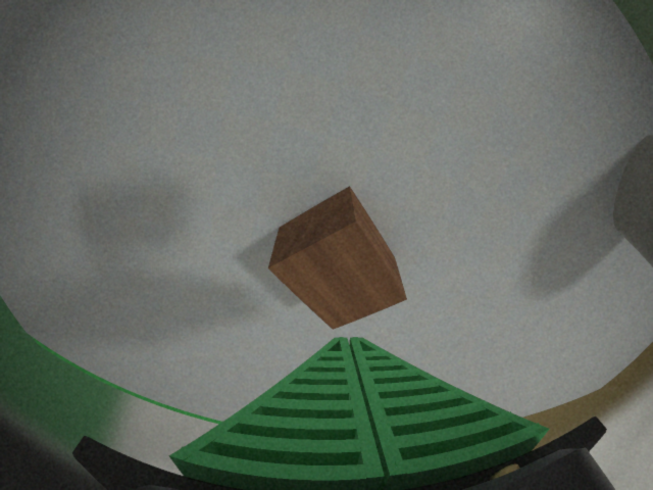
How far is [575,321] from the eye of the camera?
0.195m

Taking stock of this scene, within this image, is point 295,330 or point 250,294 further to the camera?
point 295,330

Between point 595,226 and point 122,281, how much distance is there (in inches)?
13.81

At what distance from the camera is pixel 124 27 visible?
65 mm

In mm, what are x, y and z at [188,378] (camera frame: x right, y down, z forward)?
(-156, 150, 246)

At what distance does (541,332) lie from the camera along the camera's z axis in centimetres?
19.9

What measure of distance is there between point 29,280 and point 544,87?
472 millimetres

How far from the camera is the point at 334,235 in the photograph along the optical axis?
3.73 inches

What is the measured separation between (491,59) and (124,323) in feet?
1.036

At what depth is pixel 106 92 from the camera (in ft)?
0.269

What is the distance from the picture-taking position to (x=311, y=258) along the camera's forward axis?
101 mm

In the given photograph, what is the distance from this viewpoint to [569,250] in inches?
5.39

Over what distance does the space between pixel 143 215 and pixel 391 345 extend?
0.191 m

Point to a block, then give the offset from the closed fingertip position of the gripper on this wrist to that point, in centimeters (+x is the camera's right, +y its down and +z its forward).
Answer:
(337,261), offset (-0.3, -2.6, 2.2)

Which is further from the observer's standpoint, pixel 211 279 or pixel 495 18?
pixel 211 279

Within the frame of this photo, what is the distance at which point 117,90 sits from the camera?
0.083 meters

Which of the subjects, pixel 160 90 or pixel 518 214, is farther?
pixel 518 214

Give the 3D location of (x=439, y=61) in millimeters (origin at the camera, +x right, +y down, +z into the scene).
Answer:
(45, -72, 82)
